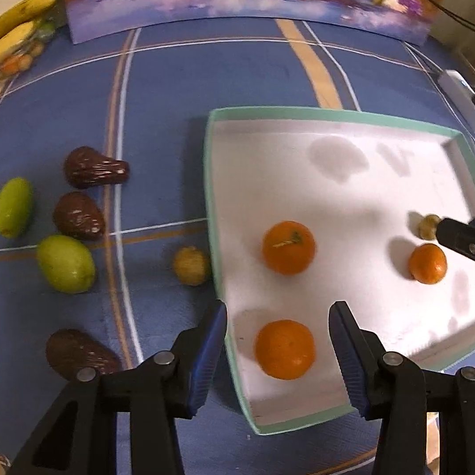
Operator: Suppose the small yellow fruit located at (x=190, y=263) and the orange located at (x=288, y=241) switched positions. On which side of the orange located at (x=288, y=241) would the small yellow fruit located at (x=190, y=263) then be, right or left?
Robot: Right.
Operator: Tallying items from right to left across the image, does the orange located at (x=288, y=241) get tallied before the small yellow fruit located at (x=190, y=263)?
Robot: Yes.
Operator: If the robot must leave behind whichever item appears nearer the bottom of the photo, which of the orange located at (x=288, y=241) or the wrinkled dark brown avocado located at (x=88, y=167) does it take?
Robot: The wrinkled dark brown avocado.
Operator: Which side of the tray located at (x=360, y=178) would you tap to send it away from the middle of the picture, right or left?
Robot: Left.
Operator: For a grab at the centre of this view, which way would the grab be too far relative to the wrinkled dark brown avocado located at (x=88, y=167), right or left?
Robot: Right.
